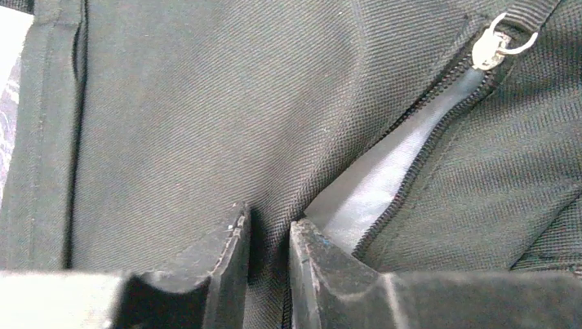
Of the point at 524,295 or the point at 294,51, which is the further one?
the point at 294,51

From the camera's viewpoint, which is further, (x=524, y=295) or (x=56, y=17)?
(x=56, y=17)

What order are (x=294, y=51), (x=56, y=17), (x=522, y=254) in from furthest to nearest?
(x=56, y=17) > (x=294, y=51) > (x=522, y=254)

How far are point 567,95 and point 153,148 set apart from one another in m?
0.175

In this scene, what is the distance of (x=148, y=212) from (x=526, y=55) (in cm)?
17.2

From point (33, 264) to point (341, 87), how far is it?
19.3 centimetres

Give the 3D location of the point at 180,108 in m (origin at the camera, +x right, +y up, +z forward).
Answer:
(-0.055, 0.028, 0.174)

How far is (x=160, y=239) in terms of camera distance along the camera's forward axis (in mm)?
172

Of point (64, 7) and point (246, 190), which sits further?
point (64, 7)

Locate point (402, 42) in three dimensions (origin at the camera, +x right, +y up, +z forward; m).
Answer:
(0.039, 0.043, 0.128)

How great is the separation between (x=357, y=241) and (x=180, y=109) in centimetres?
10.5

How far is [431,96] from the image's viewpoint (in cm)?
13.1

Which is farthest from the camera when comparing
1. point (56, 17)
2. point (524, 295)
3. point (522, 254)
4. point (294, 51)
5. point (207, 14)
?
point (56, 17)

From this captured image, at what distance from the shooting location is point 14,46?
1.254ft

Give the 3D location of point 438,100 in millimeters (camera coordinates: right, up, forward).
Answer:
(55, 24, 135)

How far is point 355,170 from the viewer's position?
14.5 centimetres

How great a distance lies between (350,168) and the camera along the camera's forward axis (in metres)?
0.146

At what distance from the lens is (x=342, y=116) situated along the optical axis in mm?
130

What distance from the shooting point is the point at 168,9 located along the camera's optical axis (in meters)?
0.189

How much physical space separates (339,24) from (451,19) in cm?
3.9

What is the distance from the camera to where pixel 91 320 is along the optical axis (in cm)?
2.9

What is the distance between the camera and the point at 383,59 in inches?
5.04

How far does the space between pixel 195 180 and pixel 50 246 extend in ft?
0.339
